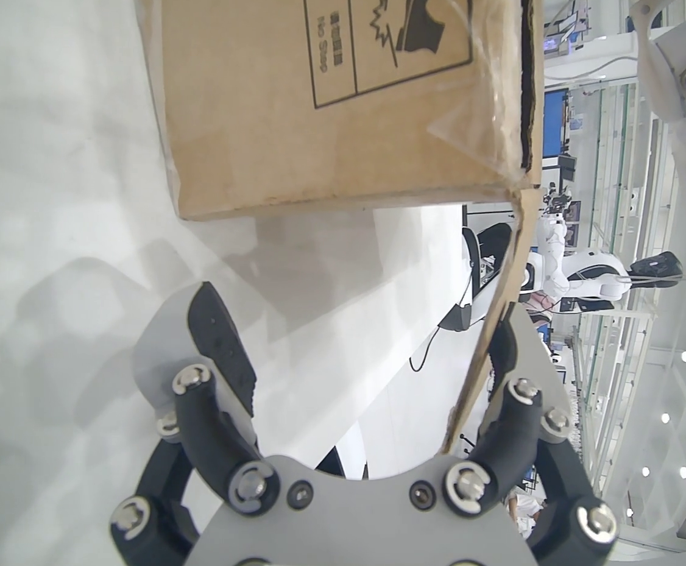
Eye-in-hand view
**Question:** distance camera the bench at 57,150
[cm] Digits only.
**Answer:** 12.0

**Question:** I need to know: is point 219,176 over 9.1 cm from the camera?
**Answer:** Yes.

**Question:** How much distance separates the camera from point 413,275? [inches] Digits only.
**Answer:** 17.6

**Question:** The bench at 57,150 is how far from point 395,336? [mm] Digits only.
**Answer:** 366

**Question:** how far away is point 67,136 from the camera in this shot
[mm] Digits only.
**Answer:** 122

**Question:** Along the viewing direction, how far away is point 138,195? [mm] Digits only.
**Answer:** 146

